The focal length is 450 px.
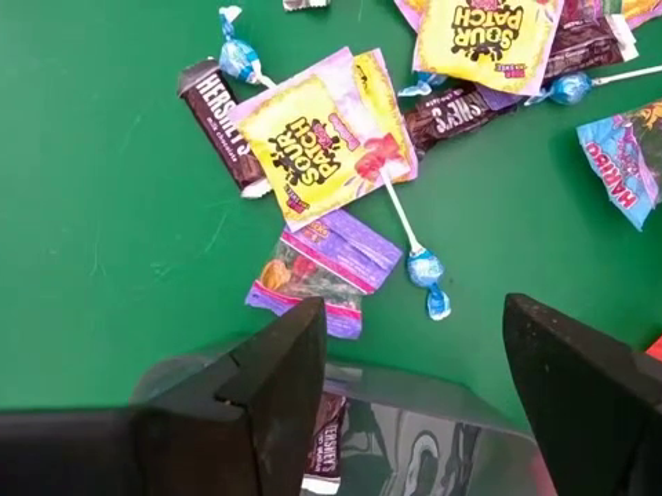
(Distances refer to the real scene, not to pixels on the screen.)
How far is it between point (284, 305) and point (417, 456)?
12.7 cm

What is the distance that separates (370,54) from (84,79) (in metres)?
0.175

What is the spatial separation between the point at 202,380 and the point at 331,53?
255mm

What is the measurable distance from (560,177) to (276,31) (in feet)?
0.656

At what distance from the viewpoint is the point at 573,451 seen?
7.4 centimetres

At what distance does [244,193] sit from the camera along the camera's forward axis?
277 millimetres

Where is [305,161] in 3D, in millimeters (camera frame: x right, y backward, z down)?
(-14, -262, -50)

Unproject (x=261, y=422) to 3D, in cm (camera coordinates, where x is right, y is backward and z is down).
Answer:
(-0.9, -6.3, 2.4)

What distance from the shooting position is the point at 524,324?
0.090 metres

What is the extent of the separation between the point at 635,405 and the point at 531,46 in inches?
9.50

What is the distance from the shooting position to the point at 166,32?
284mm

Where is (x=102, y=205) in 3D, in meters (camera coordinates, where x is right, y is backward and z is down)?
(-0.139, -0.287, -0.026)

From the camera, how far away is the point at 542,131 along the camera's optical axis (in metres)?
0.274

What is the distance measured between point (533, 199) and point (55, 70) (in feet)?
1.002

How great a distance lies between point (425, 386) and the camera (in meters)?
0.251

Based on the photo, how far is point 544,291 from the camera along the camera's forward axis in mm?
276

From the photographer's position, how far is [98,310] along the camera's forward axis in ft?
0.947

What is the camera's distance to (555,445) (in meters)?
0.080
